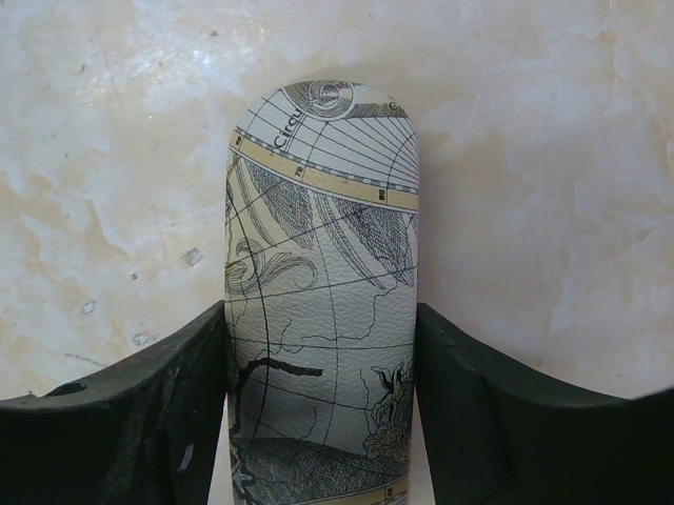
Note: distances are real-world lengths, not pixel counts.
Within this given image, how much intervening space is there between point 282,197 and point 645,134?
0.436 feet

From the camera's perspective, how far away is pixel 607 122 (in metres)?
0.147

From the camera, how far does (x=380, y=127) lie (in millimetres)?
115

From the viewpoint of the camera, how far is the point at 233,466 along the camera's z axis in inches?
4.73

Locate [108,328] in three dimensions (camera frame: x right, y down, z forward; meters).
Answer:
(-0.090, 0.029, 0.162)

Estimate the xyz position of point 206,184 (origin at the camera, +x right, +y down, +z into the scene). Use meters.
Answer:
(-0.049, -0.027, 0.155)

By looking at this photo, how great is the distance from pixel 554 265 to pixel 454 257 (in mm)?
37

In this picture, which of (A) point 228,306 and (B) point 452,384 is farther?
(A) point 228,306

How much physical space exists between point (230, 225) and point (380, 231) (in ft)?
0.140

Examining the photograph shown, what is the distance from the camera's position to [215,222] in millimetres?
156

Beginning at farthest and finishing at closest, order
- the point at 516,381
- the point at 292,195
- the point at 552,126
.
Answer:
1. the point at 552,126
2. the point at 292,195
3. the point at 516,381

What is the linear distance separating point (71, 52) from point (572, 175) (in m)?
0.191

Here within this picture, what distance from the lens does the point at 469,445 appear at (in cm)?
8.8

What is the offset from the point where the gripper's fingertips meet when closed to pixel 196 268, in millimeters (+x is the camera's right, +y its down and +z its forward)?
(-50, -15, 9)

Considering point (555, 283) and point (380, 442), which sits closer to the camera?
point (380, 442)

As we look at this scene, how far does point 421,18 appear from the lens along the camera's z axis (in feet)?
0.479

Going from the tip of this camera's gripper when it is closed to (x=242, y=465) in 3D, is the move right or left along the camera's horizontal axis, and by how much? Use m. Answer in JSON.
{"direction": "left", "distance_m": 0.023}

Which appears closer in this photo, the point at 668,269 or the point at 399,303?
the point at 399,303

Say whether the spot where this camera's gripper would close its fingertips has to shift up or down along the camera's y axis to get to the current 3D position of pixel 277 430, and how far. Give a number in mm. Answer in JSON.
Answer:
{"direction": "down", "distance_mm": 28}

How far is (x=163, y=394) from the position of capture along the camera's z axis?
8.0 centimetres

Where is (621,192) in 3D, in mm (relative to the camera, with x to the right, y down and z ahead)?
(104, -23, 149)

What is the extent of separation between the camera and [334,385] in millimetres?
112

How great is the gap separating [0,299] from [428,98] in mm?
184

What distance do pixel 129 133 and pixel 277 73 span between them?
60mm

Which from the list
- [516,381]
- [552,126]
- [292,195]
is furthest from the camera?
[552,126]

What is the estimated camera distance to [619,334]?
0.153 meters

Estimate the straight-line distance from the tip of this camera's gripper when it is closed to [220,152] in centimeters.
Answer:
7.1
